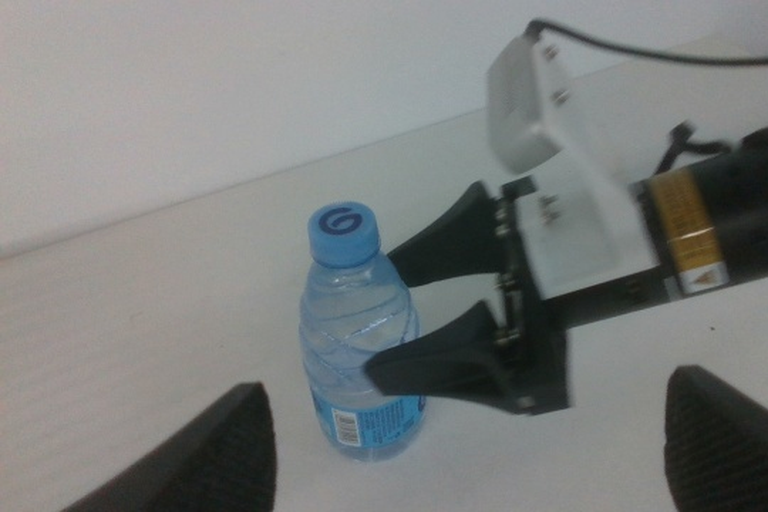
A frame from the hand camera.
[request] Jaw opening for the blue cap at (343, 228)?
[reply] I'd say 3.0 cm.
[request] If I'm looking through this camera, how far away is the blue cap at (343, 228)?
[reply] The camera is 29.3 cm from the blue cap at (343, 228).
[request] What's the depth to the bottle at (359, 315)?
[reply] 30.8 cm or so.
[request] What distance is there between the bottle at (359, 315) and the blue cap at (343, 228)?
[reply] Approximately 4.4 cm.
